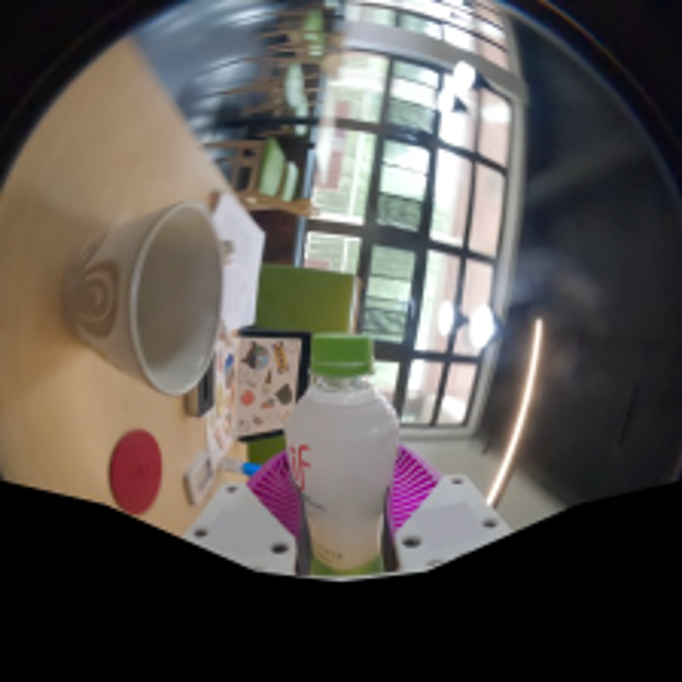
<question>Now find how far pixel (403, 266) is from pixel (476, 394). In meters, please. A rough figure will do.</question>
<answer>1.87m</answer>
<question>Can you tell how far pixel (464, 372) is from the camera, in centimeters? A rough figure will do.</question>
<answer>319cm</answer>
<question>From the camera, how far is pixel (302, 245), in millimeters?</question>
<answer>2684mm</answer>
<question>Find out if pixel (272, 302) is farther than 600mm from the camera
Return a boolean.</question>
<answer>true</answer>
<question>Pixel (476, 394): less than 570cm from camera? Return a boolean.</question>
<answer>true</answer>
